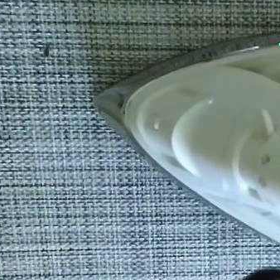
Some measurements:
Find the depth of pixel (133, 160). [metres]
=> 0.294 m
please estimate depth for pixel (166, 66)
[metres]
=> 0.278 m
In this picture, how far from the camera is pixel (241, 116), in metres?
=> 0.208 m
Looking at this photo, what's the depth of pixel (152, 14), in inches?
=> 11.1 in
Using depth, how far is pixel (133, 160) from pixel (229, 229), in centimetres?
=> 5.7 cm
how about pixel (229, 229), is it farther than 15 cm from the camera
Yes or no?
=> yes
